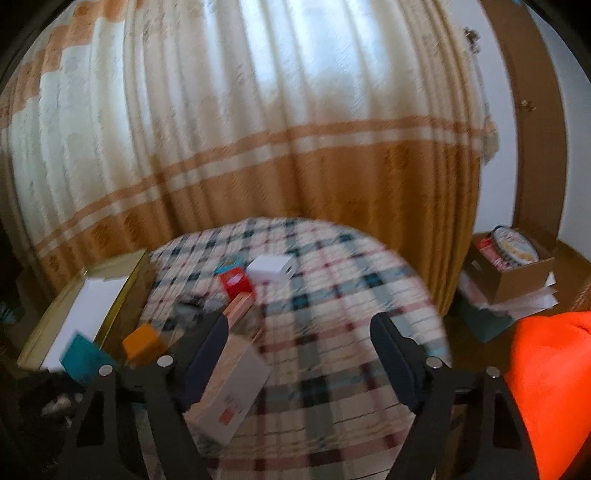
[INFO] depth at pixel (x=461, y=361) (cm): 60.5
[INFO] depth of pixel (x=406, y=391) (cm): 6.5
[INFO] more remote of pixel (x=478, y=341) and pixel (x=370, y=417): pixel (x=478, y=341)
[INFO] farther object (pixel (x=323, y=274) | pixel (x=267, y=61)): pixel (x=267, y=61)
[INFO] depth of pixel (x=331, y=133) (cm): 52.5
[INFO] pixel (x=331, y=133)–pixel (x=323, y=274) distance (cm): 42.3
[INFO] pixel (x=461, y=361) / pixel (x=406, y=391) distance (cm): 84.9
